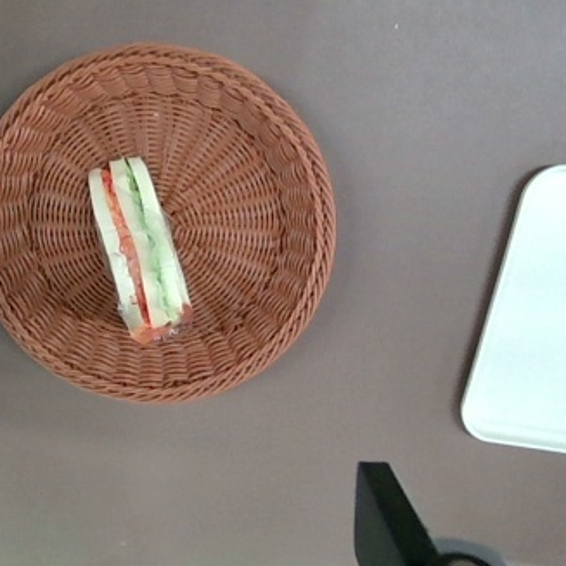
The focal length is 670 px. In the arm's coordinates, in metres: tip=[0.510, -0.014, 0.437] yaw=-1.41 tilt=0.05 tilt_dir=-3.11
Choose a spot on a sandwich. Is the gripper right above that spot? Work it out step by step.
Sandwich: at (153, 300)
Spot straight below the gripper: (200, 210)
Gap right in the image ≈ -0.032 m
Gap up in the image ≈ -0.049 m
Image right, in the arm's axes = (cos(yaw), sin(yaw)) = (cos(-1.41), sin(-1.41)) = (0.160, -0.987)
Image up, in the arm's axes = (-sin(yaw), cos(yaw)) = (0.987, 0.160)
Move = gap right · image right + gap up · image up = -0.032 · (0.160, -0.987) + (-0.049) · (0.987, 0.160) = (-0.053, 0.024) m
New position = tip + move = (0.510, -0.014) + (-0.053, 0.024) = (0.457, 0.010) m
Length of the move = √((-0.053)² + 0.024²) = 0.058 m
Lined up (within 0.02 m)? 0.058 ≥ 0.02, so no
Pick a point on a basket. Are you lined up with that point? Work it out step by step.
Basket: at (237, 168)
Spot straight below the gripper: (200, 210)
Gap right in the image ≈ 0.032 m
Gap up in the image ≈ 0.036 m
Image right, in the arm's axes = (cos(yaw), sin(yaw)) = (cos(-1.41), sin(-1.41)) = (0.160, -0.987)
Image up, in the arm's axes = (-sin(yaw), cos(yaw)) = (0.987, 0.160)
Move = gap right · image right + gap up · image up = 0.032 · (0.160, -0.987) + 0.036 · (0.987, 0.160) = (0.041, -0.026) m
New position = tip + move = (0.510, -0.014) + (0.041, -0.026) = (0.551, -0.040) m
Length of the move = √(0.041² + (-0.026)²) = 0.049 m
Lined up (within 0.02 m)? 0.049 ≥ 0.02, so no
